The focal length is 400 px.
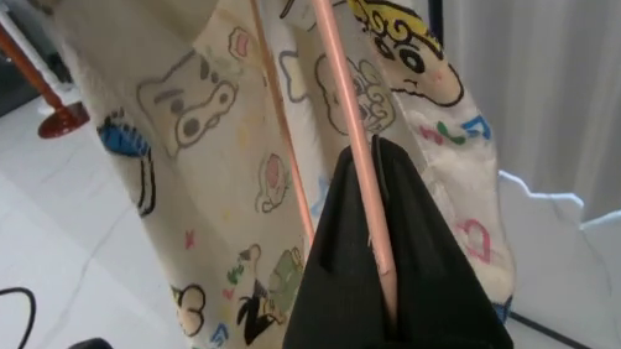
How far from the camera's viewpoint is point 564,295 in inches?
45.88

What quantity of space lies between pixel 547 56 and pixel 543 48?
2.5 cm

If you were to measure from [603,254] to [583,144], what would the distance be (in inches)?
13.84

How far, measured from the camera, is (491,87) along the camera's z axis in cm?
126.3

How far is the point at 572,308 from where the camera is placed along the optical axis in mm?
1136

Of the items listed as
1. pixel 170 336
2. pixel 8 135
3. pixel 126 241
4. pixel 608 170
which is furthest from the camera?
pixel 8 135

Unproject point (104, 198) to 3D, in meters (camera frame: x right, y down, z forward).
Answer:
(-1.023, 0.119, 2.062)

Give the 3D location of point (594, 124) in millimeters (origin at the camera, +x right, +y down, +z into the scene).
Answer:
(823, -145, 1113)

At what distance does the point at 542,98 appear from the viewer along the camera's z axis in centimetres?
117.1

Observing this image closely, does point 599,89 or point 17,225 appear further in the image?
point 17,225

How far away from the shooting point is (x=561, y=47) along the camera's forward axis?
103.5cm

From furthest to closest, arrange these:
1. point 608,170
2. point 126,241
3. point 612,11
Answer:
1. point 126,241
2. point 608,170
3. point 612,11

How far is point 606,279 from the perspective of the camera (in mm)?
1158

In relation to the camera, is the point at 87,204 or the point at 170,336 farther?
the point at 87,204

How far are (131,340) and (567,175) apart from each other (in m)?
1.599

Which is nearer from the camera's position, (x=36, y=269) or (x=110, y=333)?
(x=110, y=333)

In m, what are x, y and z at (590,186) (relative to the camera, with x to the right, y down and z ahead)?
(0.888, 0.038, 1.224)

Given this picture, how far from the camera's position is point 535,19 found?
3.399ft

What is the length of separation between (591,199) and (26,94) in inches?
145.25

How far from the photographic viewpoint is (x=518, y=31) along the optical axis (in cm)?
109.0

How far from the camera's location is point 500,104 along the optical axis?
4.241 feet

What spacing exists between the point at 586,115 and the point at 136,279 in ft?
5.556

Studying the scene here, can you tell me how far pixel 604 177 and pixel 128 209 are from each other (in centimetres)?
190.9
